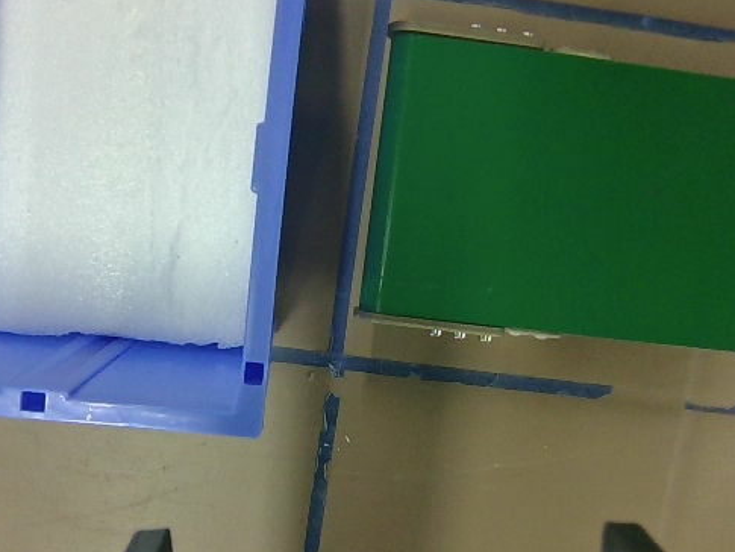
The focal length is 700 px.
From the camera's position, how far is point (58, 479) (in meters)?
0.439

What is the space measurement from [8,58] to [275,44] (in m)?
0.182

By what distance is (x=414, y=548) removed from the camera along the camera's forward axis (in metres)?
0.469

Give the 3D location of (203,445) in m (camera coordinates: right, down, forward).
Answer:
(-0.106, 0.109, 0.447)

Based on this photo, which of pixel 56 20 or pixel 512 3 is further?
pixel 512 3

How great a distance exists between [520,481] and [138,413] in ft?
0.899

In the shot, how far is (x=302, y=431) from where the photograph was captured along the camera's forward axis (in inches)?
17.85

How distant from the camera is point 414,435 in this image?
462 millimetres

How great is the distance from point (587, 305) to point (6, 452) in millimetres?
366

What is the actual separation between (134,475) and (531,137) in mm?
319

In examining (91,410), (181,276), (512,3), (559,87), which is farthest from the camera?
(512,3)

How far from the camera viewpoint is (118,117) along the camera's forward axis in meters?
0.393

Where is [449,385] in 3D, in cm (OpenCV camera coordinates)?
(5.3, 7.2, 46.1)

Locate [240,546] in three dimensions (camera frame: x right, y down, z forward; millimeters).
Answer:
(-84, 179, 456)

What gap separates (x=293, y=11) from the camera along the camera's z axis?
301 mm

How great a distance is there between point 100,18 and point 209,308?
0.573 feet

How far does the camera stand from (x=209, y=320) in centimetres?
40.8

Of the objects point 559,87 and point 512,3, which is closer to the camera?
point 559,87

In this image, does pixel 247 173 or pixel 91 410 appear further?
pixel 247 173

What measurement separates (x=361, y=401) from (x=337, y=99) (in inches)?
7.58

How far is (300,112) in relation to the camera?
43.4cm

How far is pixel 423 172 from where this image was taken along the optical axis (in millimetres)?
375

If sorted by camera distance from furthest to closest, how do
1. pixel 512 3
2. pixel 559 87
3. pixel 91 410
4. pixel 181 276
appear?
pixel 512 3
pixel 181 276
pixel 559 87
pixel 91 410
